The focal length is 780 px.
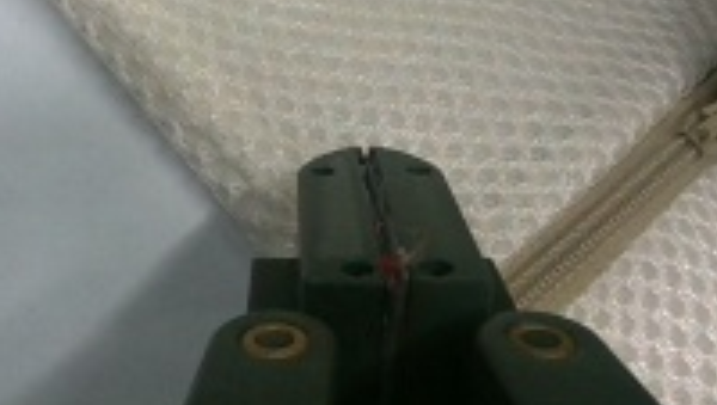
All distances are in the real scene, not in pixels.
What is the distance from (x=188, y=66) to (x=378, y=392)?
62 mm

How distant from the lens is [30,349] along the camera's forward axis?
0.331 feet

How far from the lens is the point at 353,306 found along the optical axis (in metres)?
0.075

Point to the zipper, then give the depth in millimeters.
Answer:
(611, 234), 123 millimeters

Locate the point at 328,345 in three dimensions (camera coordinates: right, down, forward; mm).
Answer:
(-3, 13, 69)

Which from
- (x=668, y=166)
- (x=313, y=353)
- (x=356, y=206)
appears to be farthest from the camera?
(x=668, y=166)

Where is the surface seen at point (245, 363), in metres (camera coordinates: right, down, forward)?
(-0.010, 0.014, 0.066)

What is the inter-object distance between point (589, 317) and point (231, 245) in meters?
0.050

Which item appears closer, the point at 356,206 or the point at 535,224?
the point at 356,206

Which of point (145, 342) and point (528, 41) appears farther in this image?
point (528, 41)

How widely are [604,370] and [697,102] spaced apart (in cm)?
8.4

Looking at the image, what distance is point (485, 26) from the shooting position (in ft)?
0.432

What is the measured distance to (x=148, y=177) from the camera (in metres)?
0.112

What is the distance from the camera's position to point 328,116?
0.119 meters

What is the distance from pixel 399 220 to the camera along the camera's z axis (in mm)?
85

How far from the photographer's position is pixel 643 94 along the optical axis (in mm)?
134

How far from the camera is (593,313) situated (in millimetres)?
107

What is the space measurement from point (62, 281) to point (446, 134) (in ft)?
0.200
